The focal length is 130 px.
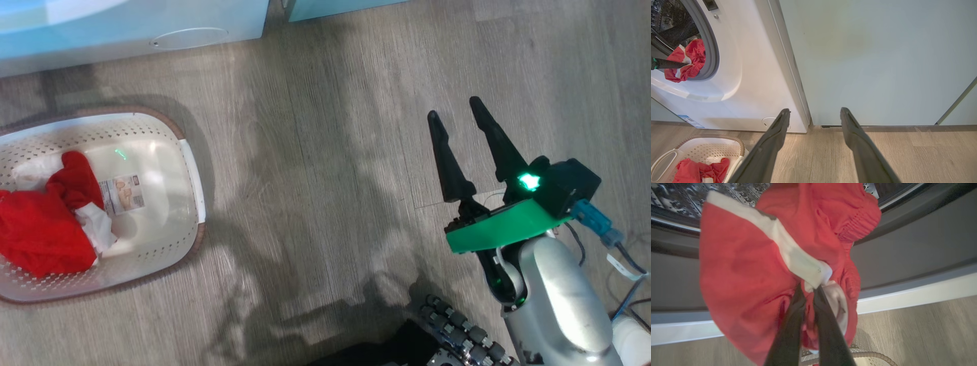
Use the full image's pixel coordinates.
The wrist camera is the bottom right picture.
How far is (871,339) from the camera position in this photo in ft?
1.417

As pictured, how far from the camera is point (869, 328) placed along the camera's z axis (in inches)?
17.43

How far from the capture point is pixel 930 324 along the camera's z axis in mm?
447

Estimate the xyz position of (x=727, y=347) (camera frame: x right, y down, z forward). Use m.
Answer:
(-0.292, 0.264, 0.416)

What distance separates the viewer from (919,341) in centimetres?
42.4

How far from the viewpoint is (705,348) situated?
0.414 m

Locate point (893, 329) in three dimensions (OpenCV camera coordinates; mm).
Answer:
(285, 210, 438)

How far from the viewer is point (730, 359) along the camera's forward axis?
402 mm

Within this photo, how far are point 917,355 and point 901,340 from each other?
0.070 meters

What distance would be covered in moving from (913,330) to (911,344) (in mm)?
47

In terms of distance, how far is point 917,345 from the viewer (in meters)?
0.420

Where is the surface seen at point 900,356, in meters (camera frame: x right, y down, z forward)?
(0.292, 0.291, 0.408)

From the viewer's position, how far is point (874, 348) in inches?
16.64

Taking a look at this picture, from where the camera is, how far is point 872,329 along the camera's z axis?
442 millimetres
